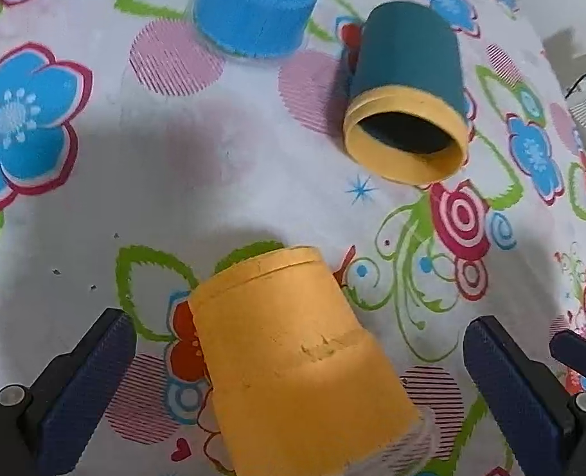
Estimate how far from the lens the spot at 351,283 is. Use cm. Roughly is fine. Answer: 19 cm.
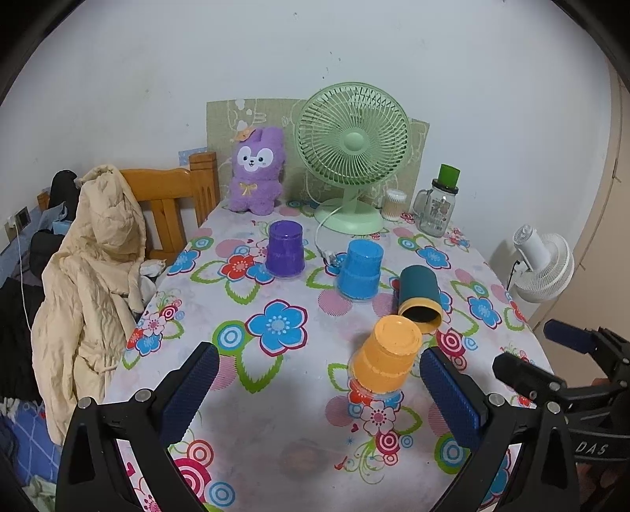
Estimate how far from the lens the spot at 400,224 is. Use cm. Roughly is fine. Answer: 62 cm.
